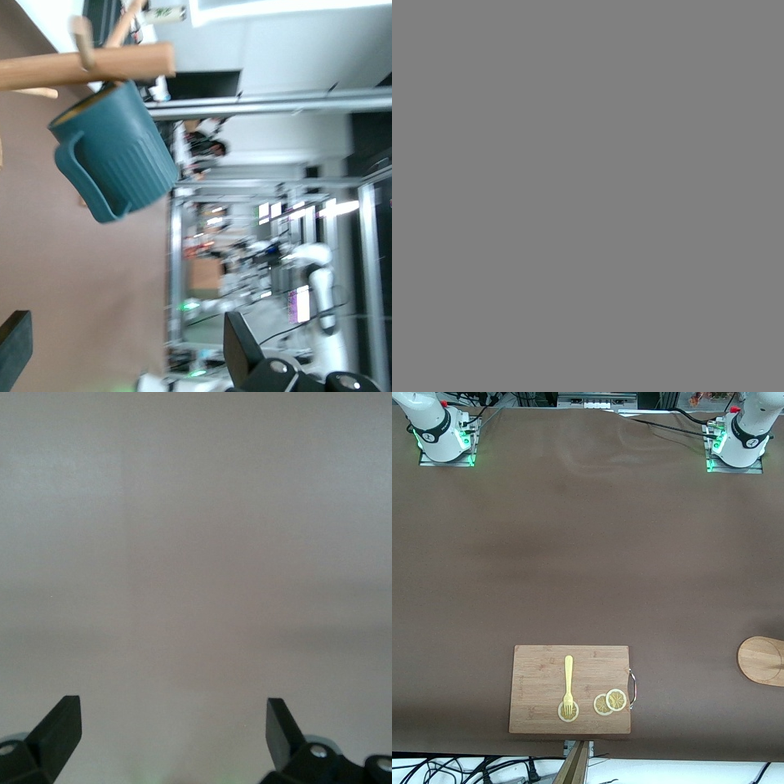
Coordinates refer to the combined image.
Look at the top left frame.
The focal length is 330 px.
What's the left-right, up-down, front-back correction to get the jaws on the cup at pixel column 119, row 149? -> About 1.3 centimetres to the left, 8.9 centimetres up and 8.1 centimetres forward.
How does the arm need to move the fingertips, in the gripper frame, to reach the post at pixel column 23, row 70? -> I'd say 9.0 centimetres to the left, 15.1 centimetres up and 10.2 centimetres forward.
